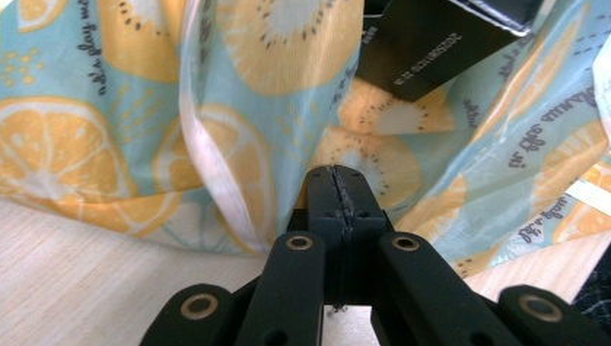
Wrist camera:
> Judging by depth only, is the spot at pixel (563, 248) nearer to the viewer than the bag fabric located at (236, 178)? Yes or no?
No
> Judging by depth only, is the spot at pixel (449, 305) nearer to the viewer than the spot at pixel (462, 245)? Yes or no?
Yes
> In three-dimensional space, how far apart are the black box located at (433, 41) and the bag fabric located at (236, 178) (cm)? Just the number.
7.2
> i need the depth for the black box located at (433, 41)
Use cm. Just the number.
9.6
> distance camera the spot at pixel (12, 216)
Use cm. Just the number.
10.5
